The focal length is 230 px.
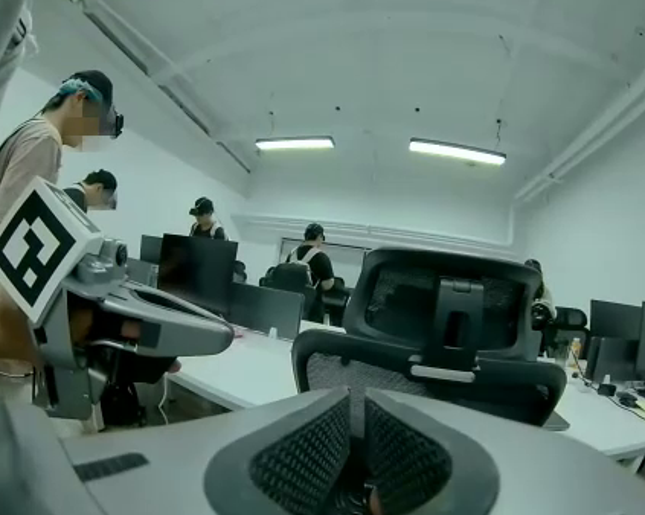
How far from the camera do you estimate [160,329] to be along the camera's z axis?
0.13 metres

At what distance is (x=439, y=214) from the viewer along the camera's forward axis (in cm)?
355.2

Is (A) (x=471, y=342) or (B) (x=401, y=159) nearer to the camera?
(A) (x=471, y=342)

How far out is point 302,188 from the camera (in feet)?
14.48

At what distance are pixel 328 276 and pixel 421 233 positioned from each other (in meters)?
2.27

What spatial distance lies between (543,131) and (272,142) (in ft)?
12.20

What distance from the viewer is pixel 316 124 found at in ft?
11.26

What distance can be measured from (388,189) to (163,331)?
4.13 m

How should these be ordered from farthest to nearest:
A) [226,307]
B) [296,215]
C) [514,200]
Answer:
[296,215]
[514,200]
[226,307]

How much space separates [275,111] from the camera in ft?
10.82

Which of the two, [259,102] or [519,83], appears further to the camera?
[259,102]

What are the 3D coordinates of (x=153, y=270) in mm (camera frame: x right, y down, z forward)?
(-1167, 73, 1437)

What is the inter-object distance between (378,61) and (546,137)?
95.52 inches

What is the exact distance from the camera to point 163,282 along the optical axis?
1.30 meters

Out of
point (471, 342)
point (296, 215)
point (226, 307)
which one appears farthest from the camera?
point (296, 215)

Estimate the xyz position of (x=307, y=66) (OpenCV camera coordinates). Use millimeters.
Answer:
(-246, -2277, 2351)

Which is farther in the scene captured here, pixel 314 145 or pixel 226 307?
pixel 314 145

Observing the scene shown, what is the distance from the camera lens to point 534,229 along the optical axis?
104.43 inches

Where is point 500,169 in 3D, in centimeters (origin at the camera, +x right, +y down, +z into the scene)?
(289.9, -152.5, 303.9)

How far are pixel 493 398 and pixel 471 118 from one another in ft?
11.16

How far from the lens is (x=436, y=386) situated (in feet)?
0.94

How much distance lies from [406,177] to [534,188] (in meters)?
2.08

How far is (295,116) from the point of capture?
3341mm
